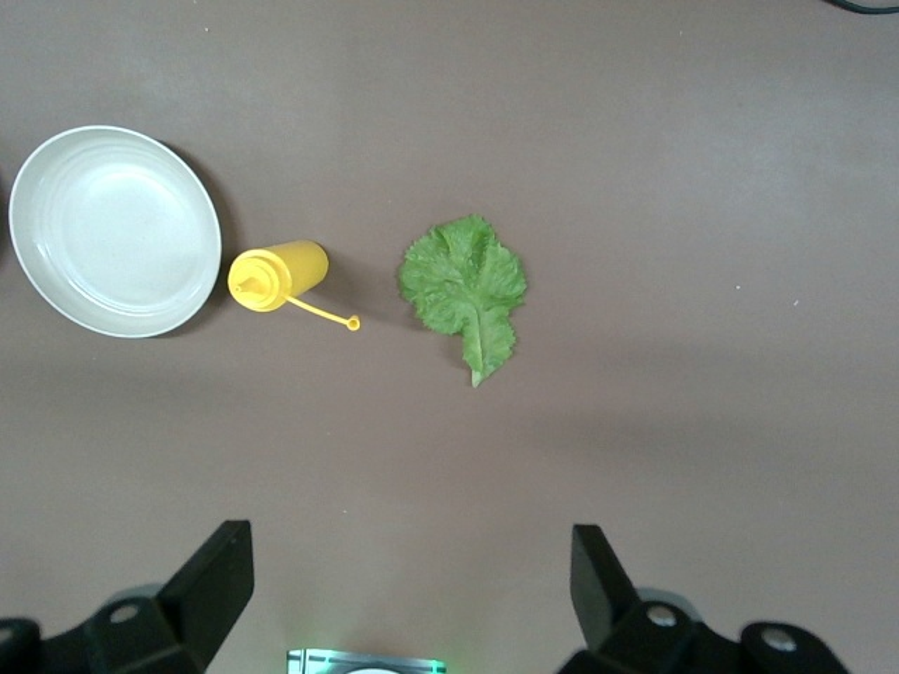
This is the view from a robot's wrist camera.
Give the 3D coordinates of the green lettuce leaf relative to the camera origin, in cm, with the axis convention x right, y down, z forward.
(1.1, -5.6, 53.1)
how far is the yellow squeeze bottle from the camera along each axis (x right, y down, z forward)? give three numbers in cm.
(-13.6, -4.6, 39.9)
